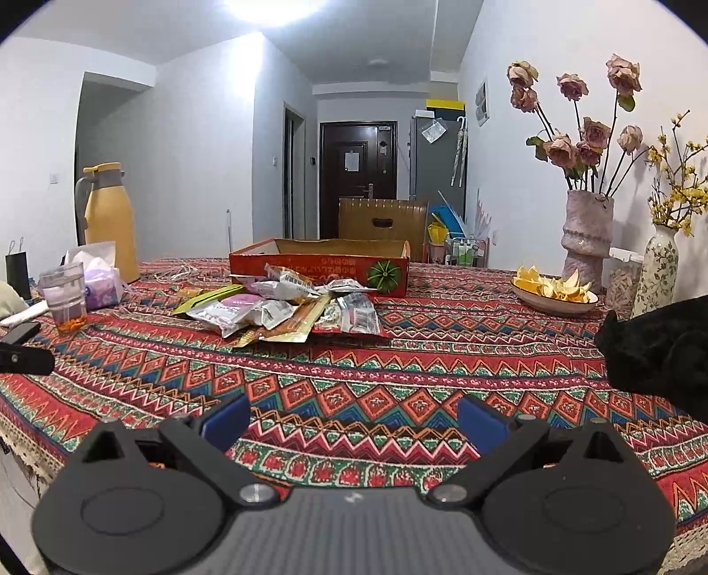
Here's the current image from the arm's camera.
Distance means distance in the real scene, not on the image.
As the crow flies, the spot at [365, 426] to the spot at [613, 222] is 82.2 centimeters.
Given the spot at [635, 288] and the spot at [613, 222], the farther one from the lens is the spot at [613, 222].
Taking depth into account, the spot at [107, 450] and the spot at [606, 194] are 85.9 centimeters apart.
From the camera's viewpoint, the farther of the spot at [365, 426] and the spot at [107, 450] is the spot at [365, 426].
